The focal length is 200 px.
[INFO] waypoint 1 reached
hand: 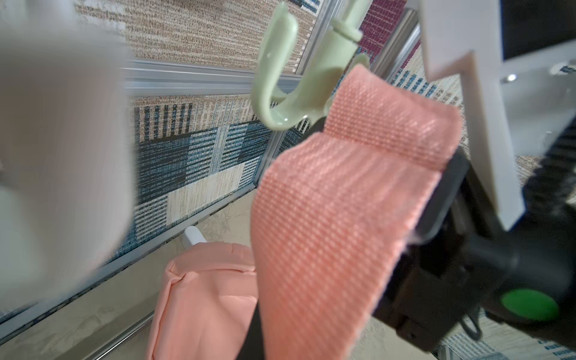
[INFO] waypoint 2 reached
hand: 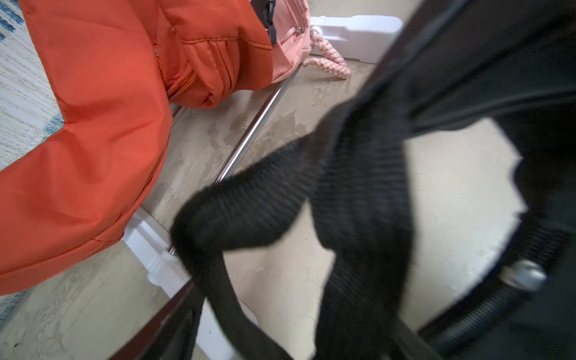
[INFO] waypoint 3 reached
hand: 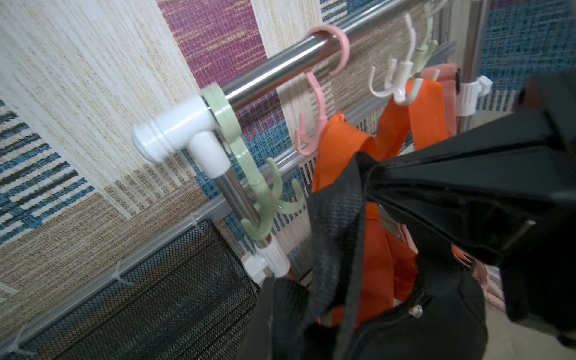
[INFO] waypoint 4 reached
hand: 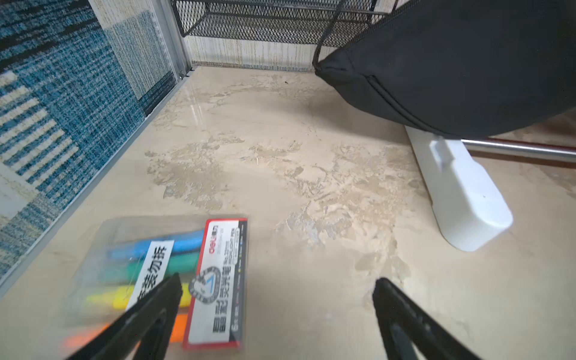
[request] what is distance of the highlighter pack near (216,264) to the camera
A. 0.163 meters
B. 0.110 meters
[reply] A
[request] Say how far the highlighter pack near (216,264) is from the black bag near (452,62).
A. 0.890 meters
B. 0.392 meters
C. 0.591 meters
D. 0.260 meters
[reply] D
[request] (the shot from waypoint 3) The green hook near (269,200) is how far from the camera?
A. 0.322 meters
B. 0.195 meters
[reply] B
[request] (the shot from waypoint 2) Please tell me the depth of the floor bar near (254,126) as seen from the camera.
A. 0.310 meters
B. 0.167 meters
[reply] A
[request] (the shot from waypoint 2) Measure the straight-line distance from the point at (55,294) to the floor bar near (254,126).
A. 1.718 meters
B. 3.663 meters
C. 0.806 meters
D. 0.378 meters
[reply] D
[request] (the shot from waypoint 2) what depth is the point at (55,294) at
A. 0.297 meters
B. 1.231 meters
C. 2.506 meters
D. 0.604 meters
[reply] A
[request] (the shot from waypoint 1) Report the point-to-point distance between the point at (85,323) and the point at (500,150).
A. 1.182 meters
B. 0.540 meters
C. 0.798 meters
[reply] B
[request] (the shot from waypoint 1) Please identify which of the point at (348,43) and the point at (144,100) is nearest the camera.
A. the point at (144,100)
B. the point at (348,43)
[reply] B
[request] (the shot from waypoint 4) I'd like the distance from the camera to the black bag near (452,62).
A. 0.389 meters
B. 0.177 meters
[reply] B
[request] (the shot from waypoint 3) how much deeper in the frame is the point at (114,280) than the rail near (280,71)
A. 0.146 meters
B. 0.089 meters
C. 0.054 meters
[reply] A
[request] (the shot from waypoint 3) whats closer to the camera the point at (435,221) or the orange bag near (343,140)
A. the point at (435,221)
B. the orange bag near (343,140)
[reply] A
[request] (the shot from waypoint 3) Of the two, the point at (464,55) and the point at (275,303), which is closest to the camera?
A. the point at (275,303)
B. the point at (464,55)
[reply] A
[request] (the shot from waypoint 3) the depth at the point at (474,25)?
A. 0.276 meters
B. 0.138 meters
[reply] A
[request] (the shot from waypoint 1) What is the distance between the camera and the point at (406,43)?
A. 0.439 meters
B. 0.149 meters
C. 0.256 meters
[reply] B
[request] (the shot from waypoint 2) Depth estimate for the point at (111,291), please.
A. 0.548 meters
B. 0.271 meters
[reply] B
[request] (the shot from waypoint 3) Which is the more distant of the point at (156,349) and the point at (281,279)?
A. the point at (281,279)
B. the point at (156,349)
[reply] B
